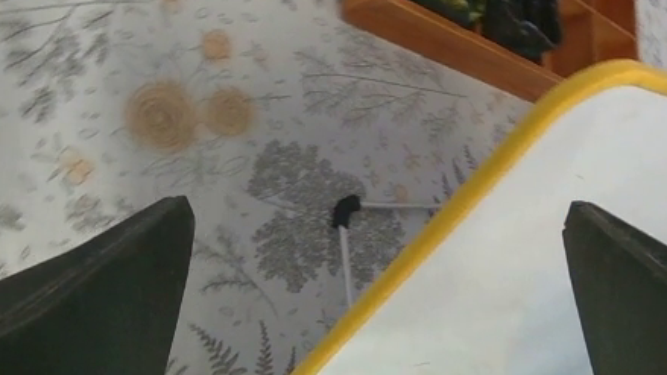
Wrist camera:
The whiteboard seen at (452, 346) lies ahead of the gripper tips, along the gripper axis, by 0.033 metres.
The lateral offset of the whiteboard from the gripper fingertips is 0.030 metres to the right.
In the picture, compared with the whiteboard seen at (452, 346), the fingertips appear higher.
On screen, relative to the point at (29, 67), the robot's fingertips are lower.
